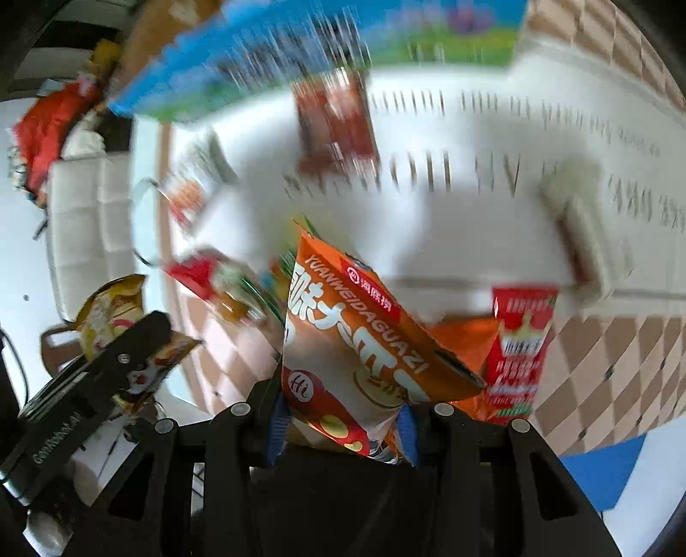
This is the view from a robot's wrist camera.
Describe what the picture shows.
A black robot gripper holds an orange snack bag above a table with a white and brown diamond-patterned covering, with several other colourful packets scattered around.
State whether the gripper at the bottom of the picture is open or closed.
Closed around an orange bag
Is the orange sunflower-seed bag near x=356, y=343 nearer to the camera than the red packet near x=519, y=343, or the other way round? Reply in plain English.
It's the orange sunflower-seed bag.
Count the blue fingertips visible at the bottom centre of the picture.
Two
